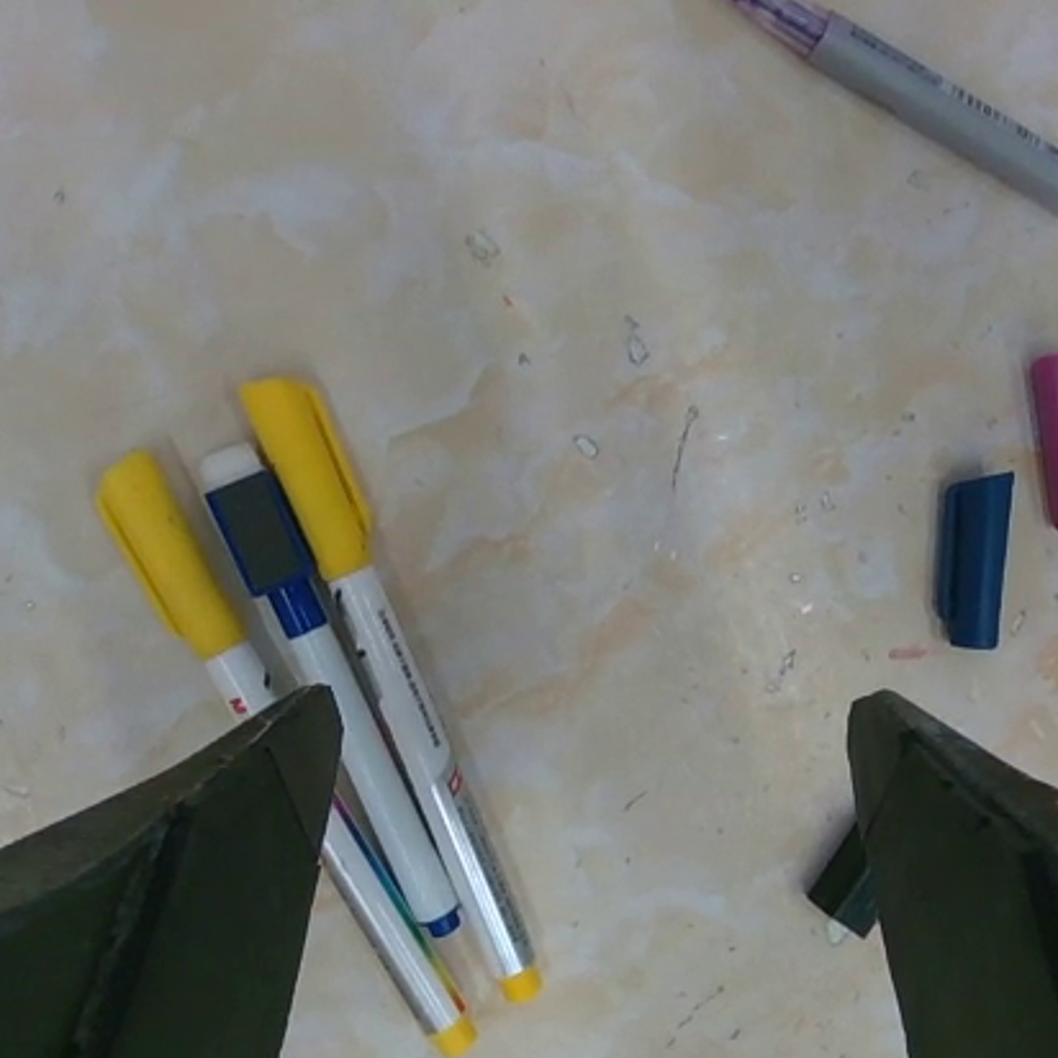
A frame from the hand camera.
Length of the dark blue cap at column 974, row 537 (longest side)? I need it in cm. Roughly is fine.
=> It's 4 centimeters long.
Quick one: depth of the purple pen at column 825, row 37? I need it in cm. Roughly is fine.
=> About 22 centimeters.
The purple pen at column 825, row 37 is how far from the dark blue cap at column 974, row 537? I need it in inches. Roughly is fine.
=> Just about 5 inches.
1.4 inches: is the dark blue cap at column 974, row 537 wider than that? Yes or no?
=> no
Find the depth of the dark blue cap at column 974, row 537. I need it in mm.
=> That's 231 millimeters.
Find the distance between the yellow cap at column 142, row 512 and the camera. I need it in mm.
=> Estimated at 193 millimeters.
